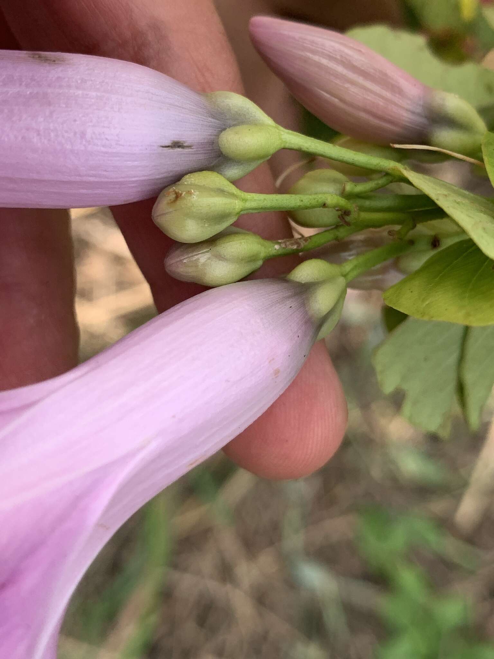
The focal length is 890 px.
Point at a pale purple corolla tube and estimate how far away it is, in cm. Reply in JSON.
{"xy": [344, 81], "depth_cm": 12.1}
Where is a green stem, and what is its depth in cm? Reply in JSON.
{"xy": [350, 230], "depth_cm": 12.3}
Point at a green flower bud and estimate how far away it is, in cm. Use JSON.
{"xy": [217, 258], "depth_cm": 11.5}
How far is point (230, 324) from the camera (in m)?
0.11
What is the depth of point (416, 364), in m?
0.14
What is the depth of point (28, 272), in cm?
17.4
